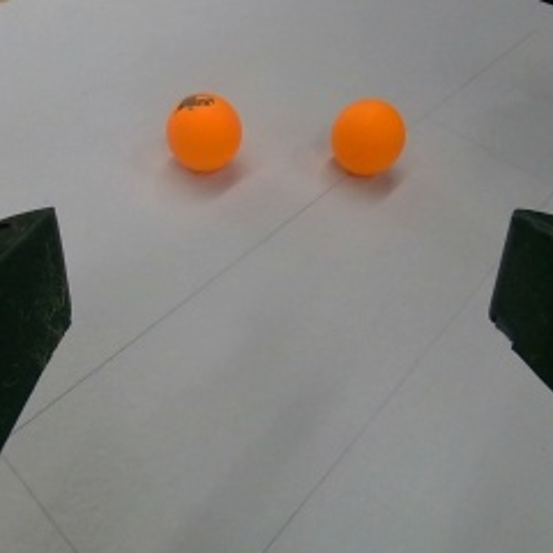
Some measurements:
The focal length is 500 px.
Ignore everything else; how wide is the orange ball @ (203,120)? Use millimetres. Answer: 36 millimetres.
